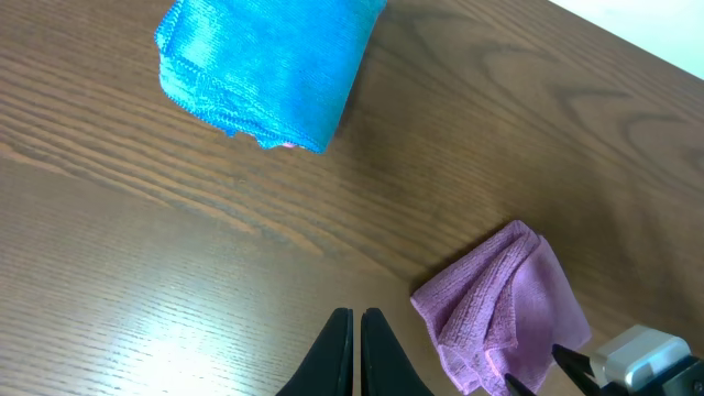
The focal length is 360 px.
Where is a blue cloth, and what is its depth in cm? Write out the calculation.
Position in the image: (262, 55)
Edges: (160, 76), (354, 76)
Apparent span = 354 - 160 = 194 px
Real span ≈ 13.8 cm
Depth = focal length · real span / apparent span = 360 · 13.8 / 194 = 25.6 cm
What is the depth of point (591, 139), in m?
0.41
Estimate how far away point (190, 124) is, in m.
0.31
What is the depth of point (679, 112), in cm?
44.3
